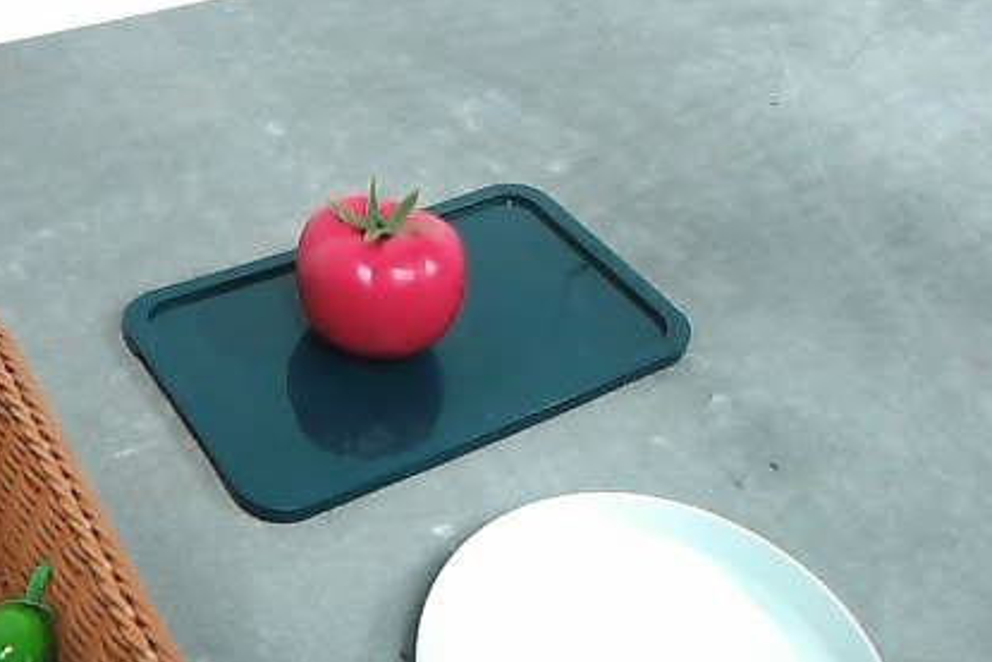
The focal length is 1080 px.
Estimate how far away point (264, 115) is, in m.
0.695
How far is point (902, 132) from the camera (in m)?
0.745
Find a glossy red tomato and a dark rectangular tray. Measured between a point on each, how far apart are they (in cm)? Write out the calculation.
Glossy red tomato: pixel (381, 280), depth ≈ 50.3 cm
Dark rectangular tray: pixel (299, 424), depth ≈ 51.4 cm
Difference in the image plane ≈ 7.6 cm
Depth difference = 51.4 − 50.3 = 1.1 cm
Straight-line distance = √(difference in the image plane² + depth difference²) = √(7.6² + 1.1²) = 7.7 cm
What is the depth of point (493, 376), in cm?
54.7
